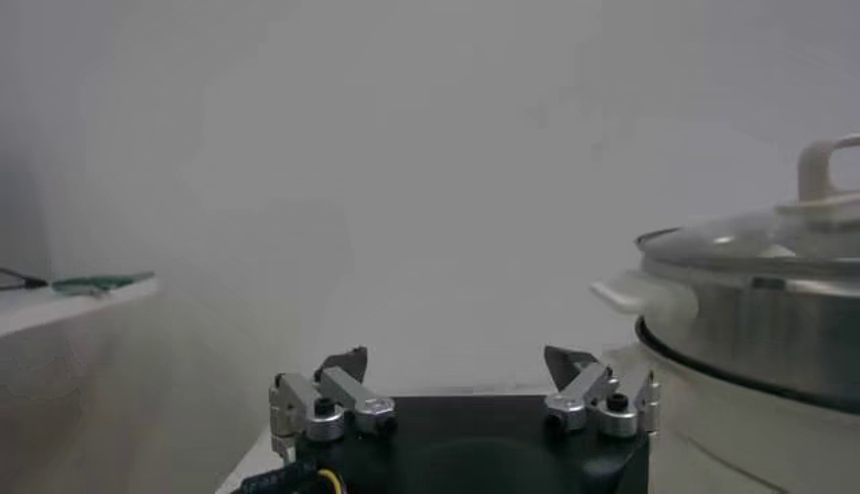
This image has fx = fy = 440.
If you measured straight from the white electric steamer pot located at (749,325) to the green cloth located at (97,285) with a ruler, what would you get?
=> 539 millimetres
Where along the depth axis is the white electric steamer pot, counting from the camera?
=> 231 millimetres
